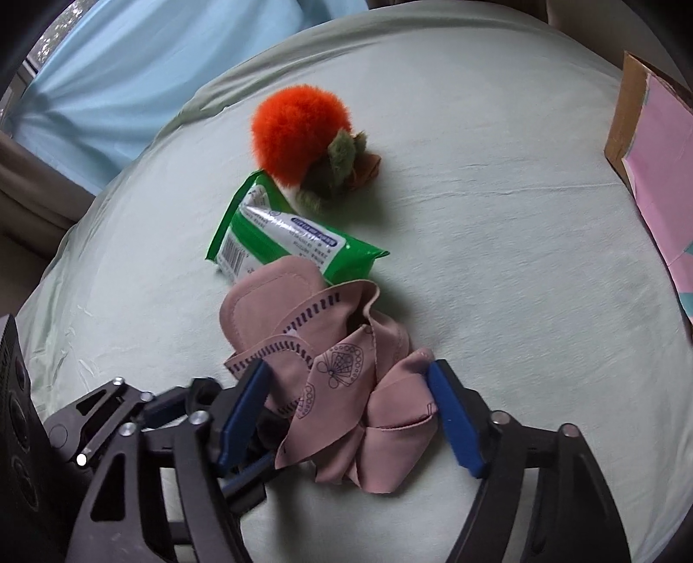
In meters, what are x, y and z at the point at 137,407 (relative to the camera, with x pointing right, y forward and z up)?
(-0.119, 0.107, -0.064)

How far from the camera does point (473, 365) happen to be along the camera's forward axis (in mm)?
105

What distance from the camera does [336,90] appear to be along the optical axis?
22.8cm

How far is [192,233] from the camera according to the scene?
0.21m

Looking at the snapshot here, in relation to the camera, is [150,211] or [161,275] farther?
[150,211]

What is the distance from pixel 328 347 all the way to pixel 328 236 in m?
0.05

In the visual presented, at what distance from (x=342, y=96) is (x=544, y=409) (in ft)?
0.99

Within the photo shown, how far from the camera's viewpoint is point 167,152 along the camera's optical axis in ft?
1.15

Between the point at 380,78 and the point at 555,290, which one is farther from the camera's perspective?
the point at 380,78

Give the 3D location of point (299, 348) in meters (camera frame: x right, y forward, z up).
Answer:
(-0.019, 0.106, -0.022)

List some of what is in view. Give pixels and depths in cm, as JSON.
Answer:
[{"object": "crumpled pink cloth", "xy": [342, 368], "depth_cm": 9.6}]

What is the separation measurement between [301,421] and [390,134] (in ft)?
0.64

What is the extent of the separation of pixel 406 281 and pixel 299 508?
0.431 feet

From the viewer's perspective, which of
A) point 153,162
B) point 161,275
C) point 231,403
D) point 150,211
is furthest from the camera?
point 153,162

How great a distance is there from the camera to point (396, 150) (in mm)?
164

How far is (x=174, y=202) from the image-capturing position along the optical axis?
24.8cm

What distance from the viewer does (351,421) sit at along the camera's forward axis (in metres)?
0.09

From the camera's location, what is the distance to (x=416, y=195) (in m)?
0.14
